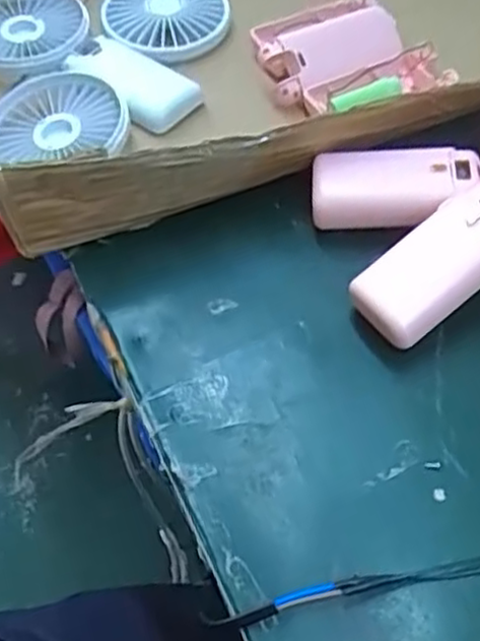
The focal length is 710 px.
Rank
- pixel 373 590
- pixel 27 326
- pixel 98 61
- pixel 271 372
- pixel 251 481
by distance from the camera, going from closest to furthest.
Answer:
pixel 373 590, pixel 251 481, pixel 271 372, pixel 98 61, pixel 27 326

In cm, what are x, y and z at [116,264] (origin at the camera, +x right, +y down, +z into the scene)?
(-7.0, -3.1, 41.5)

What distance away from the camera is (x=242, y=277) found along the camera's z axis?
0.397m

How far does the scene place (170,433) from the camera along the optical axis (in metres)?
0.341

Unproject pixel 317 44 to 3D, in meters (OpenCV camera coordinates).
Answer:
(0.049, -0.173, 0.458)

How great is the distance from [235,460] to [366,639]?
0.321 feet

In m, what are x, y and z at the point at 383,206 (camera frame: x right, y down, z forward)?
(0.079, -0.063, 0.394)

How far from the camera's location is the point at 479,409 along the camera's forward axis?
0.333 meters

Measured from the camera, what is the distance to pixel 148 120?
456 millimetres

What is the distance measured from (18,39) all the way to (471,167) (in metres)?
0.320

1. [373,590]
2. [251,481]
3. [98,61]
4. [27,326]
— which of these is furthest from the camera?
[27,326]

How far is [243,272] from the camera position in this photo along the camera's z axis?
0.399 metres

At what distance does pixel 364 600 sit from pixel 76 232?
0.796 feet

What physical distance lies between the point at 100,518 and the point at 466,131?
83.0cm

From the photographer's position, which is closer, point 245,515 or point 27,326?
point 245,515

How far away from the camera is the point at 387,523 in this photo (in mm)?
307

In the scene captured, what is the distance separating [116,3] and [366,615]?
433mm

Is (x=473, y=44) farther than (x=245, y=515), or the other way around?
(x=473, y=44)

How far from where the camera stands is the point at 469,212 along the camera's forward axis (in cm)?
35.2

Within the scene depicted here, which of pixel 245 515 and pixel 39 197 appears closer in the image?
pixel 245 515

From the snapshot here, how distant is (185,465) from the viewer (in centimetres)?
32.9

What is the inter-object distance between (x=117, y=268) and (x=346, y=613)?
0.227 m

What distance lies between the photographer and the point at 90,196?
0.383 meters
